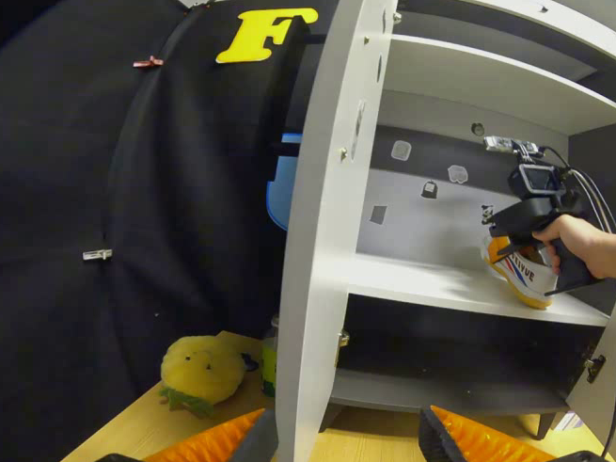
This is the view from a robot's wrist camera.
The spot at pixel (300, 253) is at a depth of 14.0 cm.
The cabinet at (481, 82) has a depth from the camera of 45.6 cm.
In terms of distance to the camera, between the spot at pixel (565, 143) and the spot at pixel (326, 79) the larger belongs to the spot at pixel (565, 143).
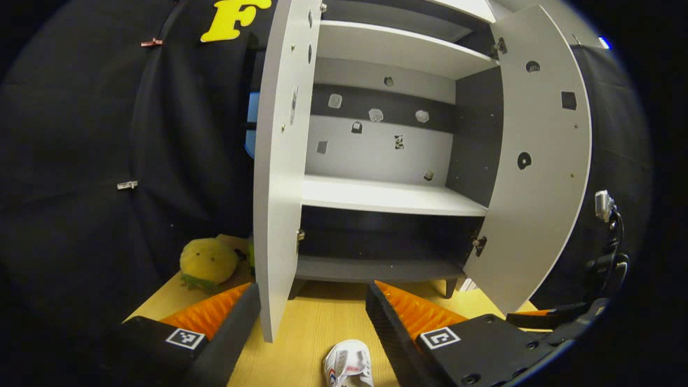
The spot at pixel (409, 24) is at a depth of 51.3 cm.
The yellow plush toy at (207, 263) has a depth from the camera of 47.1 cm.
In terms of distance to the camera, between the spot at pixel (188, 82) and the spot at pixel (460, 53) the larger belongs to the spot at pixel (188, 82).
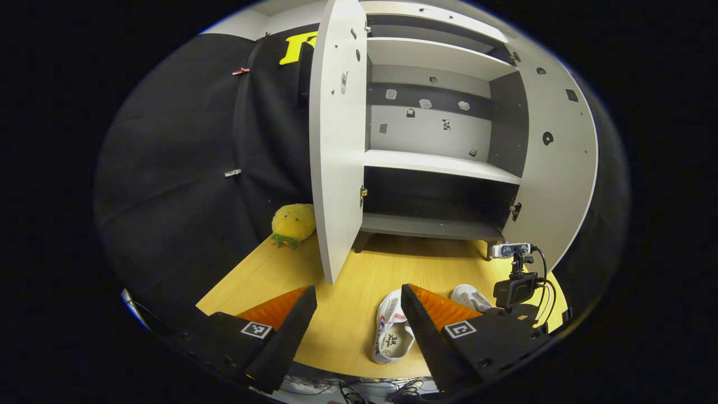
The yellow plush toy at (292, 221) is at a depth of 56.6 cm.
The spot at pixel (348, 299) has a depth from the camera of 37.7 cm.
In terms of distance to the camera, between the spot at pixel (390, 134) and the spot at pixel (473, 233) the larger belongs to the spot at pixel (390, 134).
